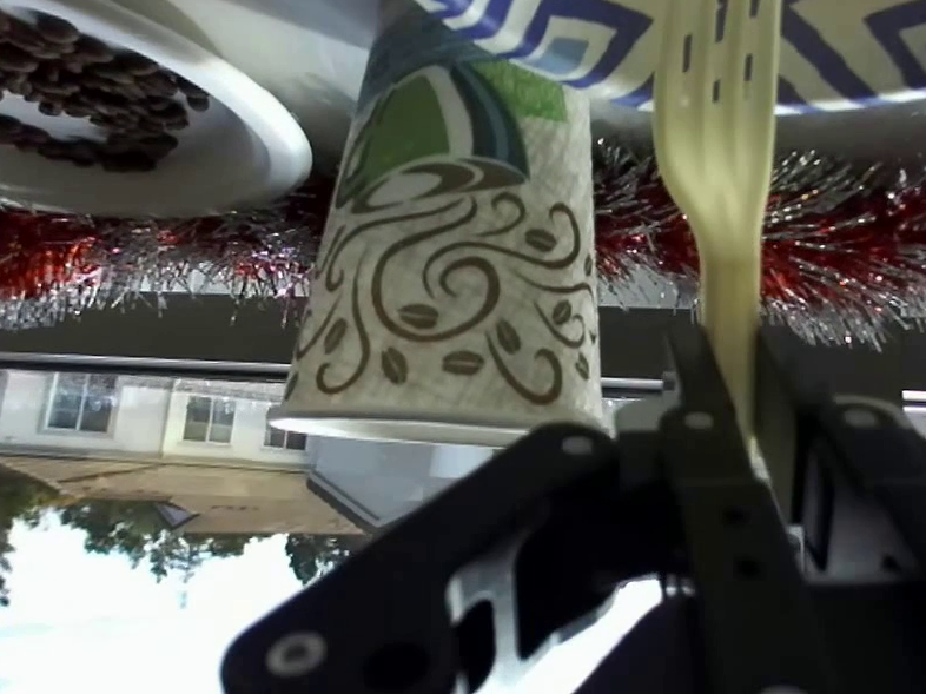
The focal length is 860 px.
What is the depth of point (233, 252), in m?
0.366
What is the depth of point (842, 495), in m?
0.116
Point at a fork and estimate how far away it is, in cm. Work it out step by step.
Location: (716, 88)
Edge pixels: (659, 170), (769, 176)
Apparent size = √((769 - 659)² + (176 - 170)²) = 110 px
True size ≈ 2.1 cm
Distance = focal length × true size / apparent size = 860 × 2.1 / 110 = 16.4 cm
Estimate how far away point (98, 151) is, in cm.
34.7
